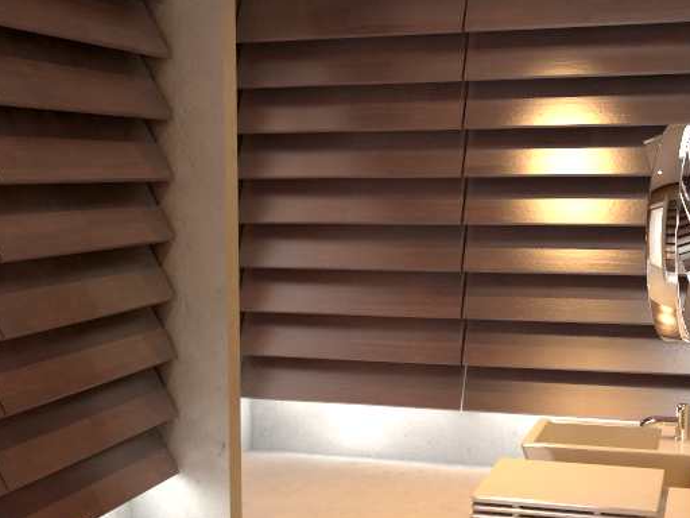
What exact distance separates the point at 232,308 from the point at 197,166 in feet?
1.51

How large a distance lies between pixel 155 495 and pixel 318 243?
153 centimetres

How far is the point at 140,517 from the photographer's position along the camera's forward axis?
3.89 metres

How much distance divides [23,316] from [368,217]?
2.18 metres

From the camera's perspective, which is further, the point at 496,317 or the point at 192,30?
the point at 496,317

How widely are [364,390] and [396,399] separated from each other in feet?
0.48

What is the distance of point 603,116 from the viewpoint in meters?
4.63

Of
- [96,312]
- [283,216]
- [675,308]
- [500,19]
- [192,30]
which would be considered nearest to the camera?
[675,308]

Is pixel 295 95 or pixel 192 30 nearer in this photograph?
pixel 192 30

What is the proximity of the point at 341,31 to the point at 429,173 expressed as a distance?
2.24ft

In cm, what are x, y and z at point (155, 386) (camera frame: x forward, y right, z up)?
(377, -60, -41)

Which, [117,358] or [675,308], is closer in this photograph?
[675,308]

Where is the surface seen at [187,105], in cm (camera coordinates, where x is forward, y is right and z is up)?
(374, -49, 48)

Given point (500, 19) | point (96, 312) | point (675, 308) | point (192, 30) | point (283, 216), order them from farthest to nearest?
1. point (283, 216)
2. point (500, 19)
3. point (192, 30)
4. point (96, 312)
5. point (675, 308)

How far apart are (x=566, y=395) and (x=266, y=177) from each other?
1.53 m

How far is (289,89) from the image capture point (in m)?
5.09

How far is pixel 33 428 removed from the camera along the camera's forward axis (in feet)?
10.2

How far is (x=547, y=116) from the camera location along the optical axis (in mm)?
4696

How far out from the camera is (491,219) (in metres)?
4.77

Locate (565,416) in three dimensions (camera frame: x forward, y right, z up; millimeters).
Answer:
(4740, 868, -621)

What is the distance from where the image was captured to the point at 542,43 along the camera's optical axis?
474 centimetres

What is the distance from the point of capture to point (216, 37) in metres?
3.69

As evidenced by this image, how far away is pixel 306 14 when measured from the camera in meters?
4.99
